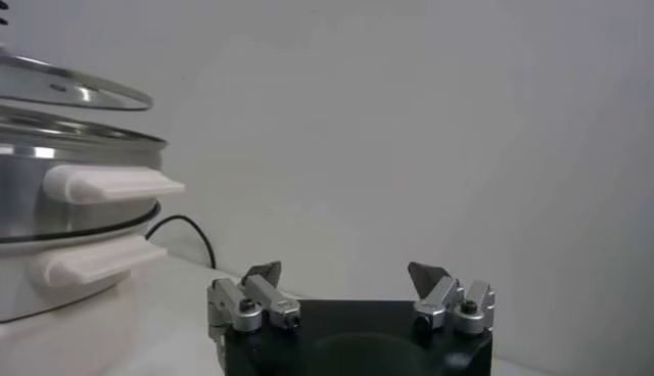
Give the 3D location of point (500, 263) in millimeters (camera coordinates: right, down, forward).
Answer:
(244, 106, 480)

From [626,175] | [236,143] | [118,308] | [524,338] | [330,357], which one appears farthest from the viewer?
[236,143]

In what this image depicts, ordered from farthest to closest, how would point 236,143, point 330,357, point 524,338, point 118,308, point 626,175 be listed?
point 236,143 > point 524,338 > point 626,175 > point 118,308 > point 330,357

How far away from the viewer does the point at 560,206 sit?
1.495ft

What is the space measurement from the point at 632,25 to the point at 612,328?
39.6 cm

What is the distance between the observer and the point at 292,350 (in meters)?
0.125

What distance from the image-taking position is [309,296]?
560 millimetres

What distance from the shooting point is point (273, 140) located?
0.562 m

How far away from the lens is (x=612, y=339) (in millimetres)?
448

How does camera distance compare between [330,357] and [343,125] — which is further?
[343,125]

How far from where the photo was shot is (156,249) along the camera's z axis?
11.04 inches

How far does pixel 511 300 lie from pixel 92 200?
0.514m

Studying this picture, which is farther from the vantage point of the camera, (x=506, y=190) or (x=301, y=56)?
(x=301, y=56)

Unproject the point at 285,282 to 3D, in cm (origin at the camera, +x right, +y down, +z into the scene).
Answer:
(-7.7, 15.9, 57.1)

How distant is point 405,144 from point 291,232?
9.20 inches

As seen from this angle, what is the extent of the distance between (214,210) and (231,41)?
11.61 inches

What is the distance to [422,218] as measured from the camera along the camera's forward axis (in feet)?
1.663

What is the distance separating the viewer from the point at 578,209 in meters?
0.450

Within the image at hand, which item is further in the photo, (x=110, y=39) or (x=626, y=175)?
(x=110, y=39)

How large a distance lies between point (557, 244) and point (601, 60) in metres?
0.249

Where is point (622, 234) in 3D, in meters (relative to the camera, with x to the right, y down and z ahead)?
(0.385, 0.059, 0.437)

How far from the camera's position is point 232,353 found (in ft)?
0.412

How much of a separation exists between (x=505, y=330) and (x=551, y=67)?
0.373m
